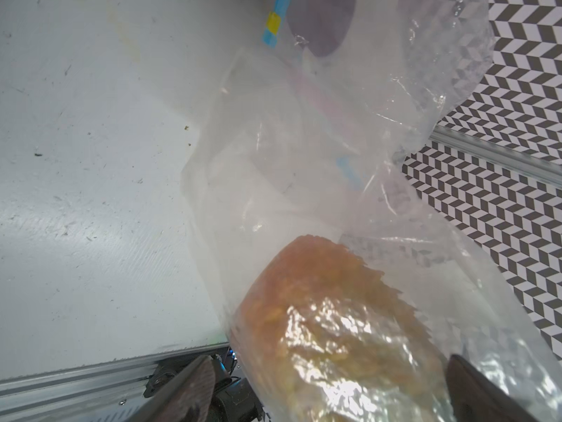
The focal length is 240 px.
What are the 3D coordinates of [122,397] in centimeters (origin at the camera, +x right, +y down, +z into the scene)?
(-25.9, 28.8, 41.4)

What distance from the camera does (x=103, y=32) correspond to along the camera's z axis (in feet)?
0.716

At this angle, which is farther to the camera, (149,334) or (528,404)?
(149,334)

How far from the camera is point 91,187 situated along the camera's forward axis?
262mm

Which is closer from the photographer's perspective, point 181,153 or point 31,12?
point 31,12

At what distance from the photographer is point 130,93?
24.6cm

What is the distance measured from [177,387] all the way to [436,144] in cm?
80.8

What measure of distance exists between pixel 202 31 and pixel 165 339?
0.428m

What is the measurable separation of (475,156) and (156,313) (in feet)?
2.622

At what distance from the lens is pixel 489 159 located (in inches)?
21.87

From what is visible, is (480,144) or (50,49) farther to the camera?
(480,144)

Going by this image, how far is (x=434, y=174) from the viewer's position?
648 mm

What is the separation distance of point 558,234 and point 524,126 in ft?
0.797

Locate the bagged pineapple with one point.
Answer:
[332,328]

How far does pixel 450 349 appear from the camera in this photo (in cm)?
18.6

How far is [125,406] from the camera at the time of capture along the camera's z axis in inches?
16.73

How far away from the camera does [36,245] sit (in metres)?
0.257

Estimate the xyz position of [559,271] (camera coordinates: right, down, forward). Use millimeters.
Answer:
(619, 124, 435)
